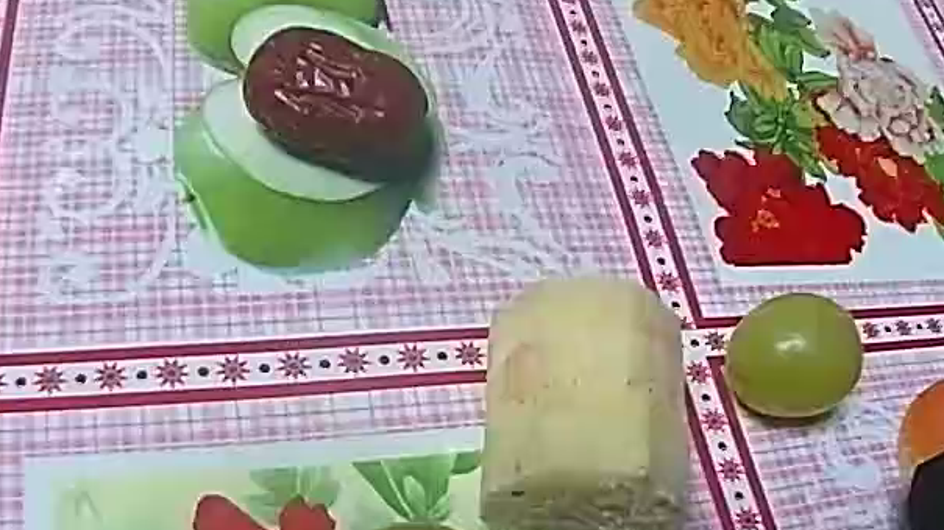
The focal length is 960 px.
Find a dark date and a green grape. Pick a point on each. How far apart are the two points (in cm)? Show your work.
Dark date: pixel (337, 103), depth ≈ 15.6 cm
Green grape: pixel (798, 349), depth ≈ 15.4 cm
Offset across the image ≈ 8.7 cm
Depth offset = 15.6 - 15.4 = 0.2 cm
Distance = √(offset across the image² + depth offset²) = √(8.7² + 0.2²) = 8.7 cm
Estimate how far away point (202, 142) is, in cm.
16.3
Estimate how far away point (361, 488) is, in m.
0.140
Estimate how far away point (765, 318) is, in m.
0.157
